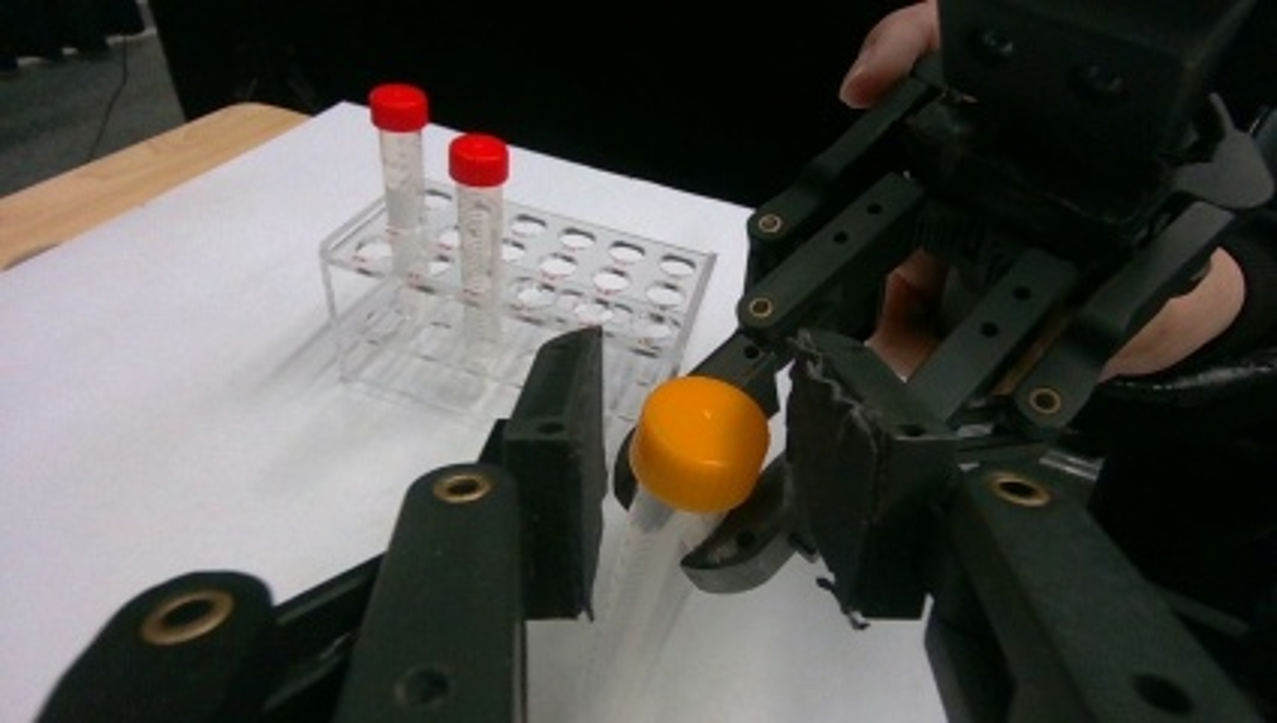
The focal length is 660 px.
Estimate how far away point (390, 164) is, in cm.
26.2
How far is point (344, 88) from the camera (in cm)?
118.3
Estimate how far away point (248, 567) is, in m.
0.231
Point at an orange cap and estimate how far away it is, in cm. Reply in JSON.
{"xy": [703, 435], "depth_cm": 10.0}
